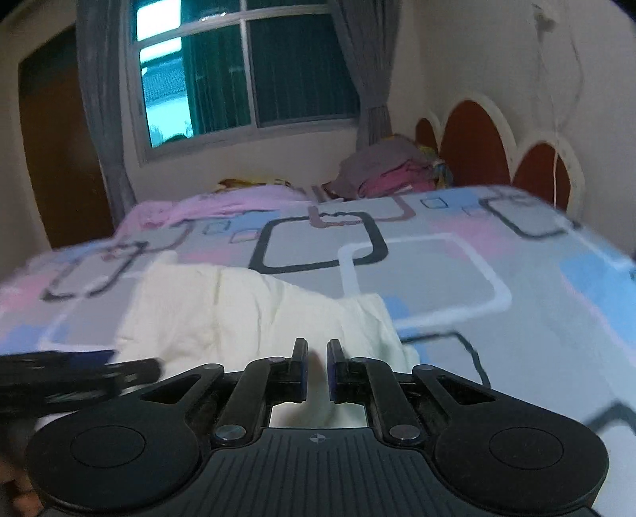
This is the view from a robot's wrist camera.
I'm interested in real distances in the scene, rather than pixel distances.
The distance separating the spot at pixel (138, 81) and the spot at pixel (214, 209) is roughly 1.597 m.
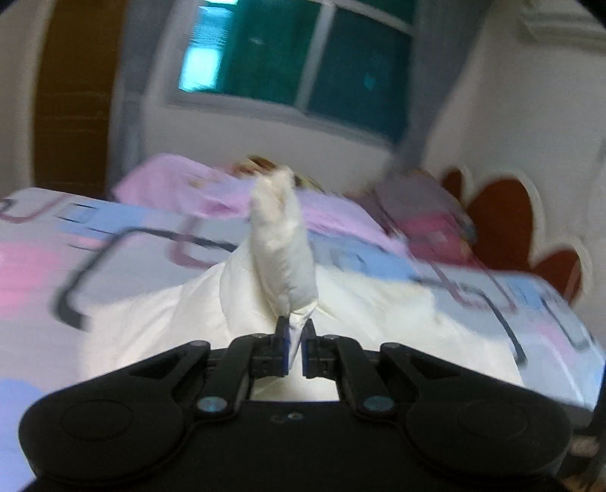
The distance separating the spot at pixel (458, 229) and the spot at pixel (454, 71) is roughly 1.182 m.
